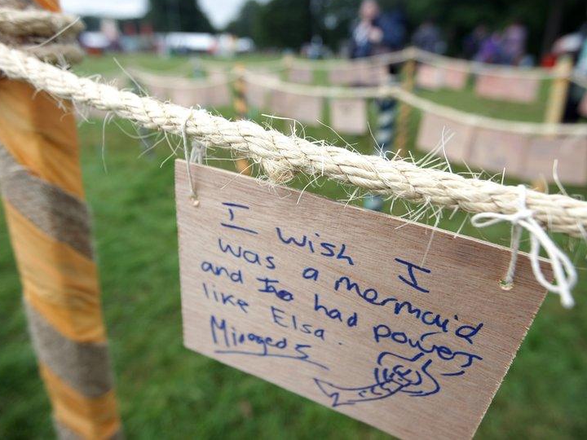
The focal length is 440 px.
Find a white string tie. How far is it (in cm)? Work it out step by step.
Position in the image: (537, 241)
Opposite edges: (493, 212), (573, 303)
Span in the image = √((573 - 493)² + (303 - 212)²) = 121 px
True span ≈ 6.3 cm
Depth = focal length · true span / span in the image = 440 · 6.3 / 121 = 22.9 cm
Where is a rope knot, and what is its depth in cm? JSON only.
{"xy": [7, 31], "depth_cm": 33.4}
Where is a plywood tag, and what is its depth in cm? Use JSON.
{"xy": [563, 157], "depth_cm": 102.1}
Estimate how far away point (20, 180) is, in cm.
39.2
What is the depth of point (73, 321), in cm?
45.2
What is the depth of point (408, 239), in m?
0.262
